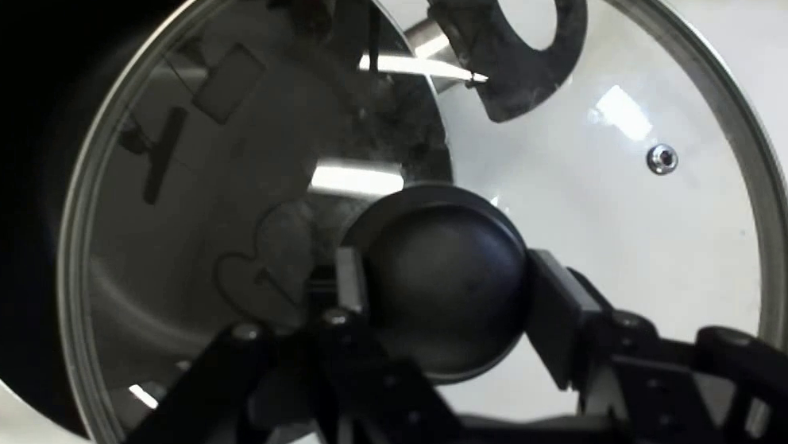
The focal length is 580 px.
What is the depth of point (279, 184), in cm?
22.2
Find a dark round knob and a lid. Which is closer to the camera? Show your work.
Dark round knob: pixel (439, 245), depth ≈ 16.5 cm
Lid: pixel (376, 66), depth ≈ 22.4 cm
Comparison: 16.5 < 22.4
Answer: dark round knob
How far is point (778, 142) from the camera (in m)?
0.36
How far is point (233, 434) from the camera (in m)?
0.10
